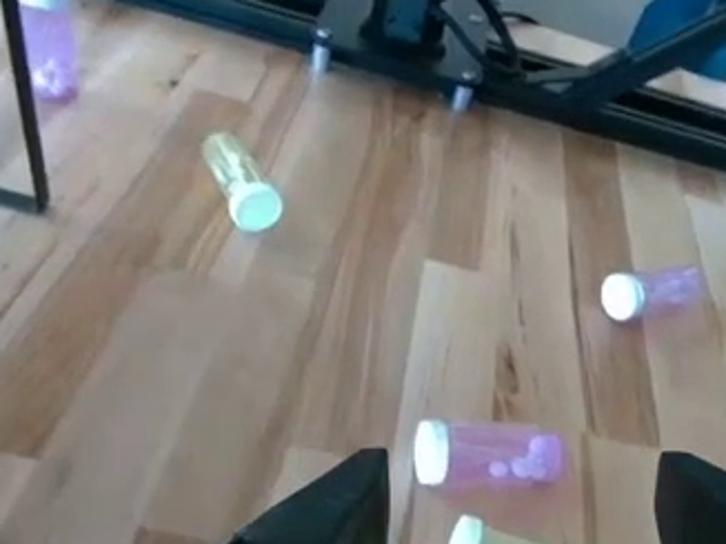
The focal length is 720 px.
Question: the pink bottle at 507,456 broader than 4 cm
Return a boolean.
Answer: False

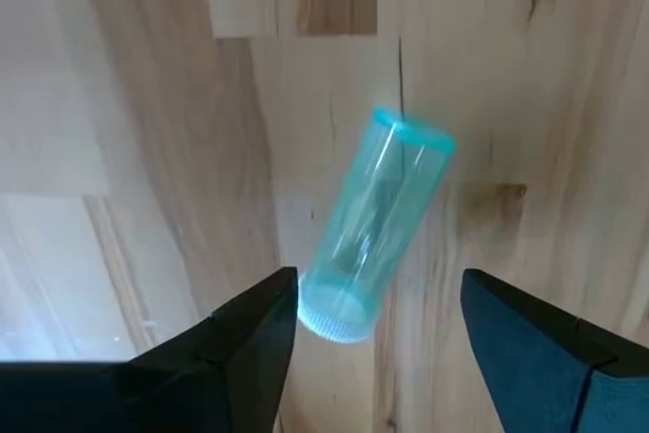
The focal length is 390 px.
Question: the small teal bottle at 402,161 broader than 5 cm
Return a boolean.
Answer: False

